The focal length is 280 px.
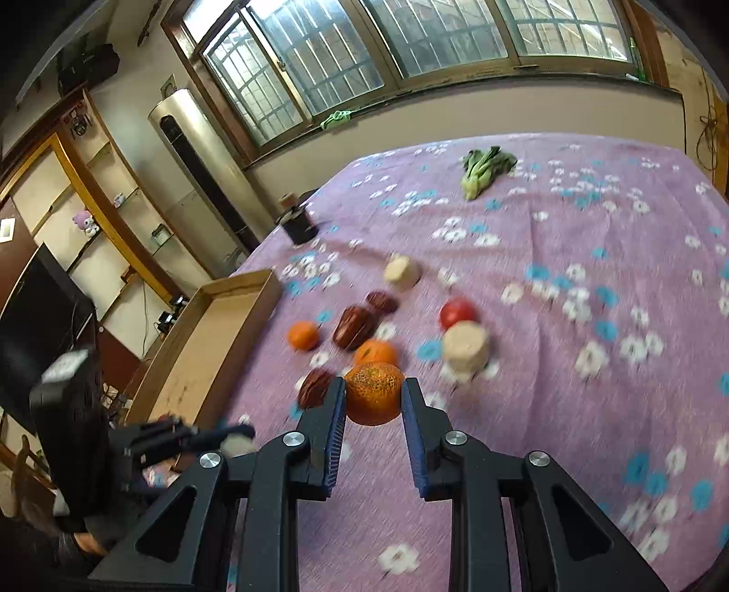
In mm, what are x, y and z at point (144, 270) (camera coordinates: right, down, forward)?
(-1655, -316, 1533)

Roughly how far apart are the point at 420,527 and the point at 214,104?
8.038 feet

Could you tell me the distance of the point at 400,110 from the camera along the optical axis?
43.19 inches

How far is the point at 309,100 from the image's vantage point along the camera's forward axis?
1414mm

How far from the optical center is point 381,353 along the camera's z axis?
0.22 m

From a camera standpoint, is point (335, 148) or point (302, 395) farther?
point (335, 148)

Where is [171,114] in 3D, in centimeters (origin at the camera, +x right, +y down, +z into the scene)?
(-134.9, -134.5, 115.9)

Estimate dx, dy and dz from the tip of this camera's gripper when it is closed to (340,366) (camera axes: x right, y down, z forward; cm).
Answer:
(-3.1, 1.4, 13.5)

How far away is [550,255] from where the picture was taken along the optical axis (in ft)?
0.79

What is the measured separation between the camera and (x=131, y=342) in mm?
1571

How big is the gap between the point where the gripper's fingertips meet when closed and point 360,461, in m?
0.10

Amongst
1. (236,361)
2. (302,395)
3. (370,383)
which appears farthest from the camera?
(236,361)

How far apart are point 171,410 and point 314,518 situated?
0.29m

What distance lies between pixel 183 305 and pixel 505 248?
209.9 centimetres

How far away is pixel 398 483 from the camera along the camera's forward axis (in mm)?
168

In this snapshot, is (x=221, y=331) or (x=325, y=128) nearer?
(x=221, y=331)

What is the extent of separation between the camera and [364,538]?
14.7cm

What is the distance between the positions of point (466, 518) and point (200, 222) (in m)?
2.44

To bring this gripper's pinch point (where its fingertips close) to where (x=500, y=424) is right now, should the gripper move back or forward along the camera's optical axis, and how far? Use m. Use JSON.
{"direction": "forward", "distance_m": 0.037}

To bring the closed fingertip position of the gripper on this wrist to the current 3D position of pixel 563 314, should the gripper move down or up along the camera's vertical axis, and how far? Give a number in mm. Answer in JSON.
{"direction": "up", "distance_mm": 36}

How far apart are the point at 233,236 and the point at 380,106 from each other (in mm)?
1448

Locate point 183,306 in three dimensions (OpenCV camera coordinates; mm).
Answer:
(-1374, -50, 1723)

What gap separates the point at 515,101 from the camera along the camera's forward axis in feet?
2.64

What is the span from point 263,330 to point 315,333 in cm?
11.2

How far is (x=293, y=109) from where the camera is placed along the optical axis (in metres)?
1.54

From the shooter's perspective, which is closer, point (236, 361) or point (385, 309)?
point (385, 309)

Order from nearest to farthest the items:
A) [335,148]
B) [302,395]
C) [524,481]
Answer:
[524,481] < [302,395] < [335,148]
